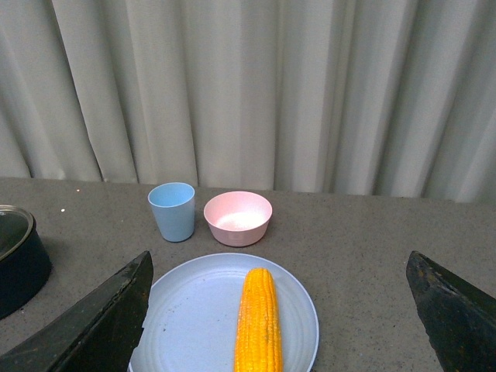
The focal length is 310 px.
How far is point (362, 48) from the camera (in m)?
0.556
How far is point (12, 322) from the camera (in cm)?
40.6
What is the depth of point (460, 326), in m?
0.077
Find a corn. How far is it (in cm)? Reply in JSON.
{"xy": [259, 344], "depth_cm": 32.0}
